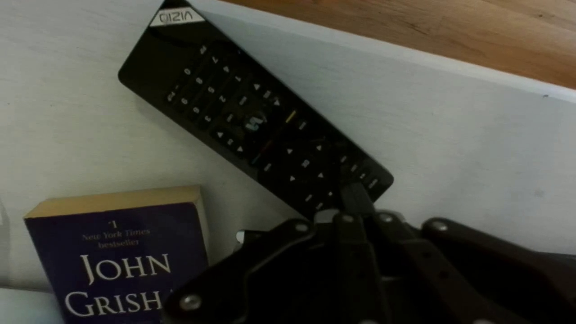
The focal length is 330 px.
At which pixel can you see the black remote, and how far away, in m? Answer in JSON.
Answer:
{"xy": [252, 121], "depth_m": 0.184}

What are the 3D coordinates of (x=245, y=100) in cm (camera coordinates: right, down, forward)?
(-2.5, -3.5, 18.0)

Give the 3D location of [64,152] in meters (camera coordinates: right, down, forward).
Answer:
(-0.146, -0.008, 0.213)

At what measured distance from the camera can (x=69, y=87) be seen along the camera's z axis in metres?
0.200

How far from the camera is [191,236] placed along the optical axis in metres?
0.204

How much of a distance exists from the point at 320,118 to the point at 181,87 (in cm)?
7.7

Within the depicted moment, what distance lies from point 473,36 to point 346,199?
866 mm

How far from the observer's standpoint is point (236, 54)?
0.566ft

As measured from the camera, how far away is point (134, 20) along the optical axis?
18.9 cm

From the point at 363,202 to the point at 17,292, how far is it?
0.810 feet

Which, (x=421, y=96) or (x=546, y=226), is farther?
(x=546, y=226)

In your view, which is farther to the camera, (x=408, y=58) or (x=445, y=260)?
(x=408, y=58)

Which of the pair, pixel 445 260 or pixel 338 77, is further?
pixel 338 77

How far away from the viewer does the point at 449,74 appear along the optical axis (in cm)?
20.7

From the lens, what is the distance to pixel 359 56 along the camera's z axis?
201 mm

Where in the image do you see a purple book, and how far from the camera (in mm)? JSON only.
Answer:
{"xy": [122, 265], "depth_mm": 207}

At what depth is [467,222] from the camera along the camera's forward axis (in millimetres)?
243

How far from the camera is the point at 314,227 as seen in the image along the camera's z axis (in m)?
0.122

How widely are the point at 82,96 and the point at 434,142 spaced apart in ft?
0.742
